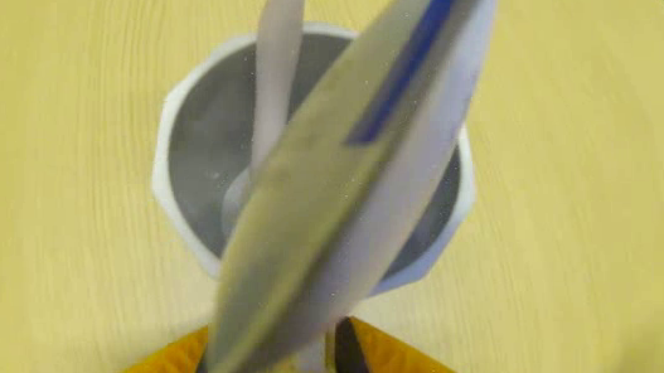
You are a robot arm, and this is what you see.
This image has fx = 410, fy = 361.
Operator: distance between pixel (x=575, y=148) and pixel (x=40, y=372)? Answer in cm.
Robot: 37.2
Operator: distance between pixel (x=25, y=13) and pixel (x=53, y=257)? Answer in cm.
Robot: 22.0
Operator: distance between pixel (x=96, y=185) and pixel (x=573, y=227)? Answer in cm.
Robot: 29.2
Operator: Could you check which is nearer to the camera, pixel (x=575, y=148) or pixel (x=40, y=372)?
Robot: pixel (x=40, y=372)
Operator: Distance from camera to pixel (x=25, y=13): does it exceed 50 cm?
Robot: No.
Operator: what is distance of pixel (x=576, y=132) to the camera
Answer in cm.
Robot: 25.3
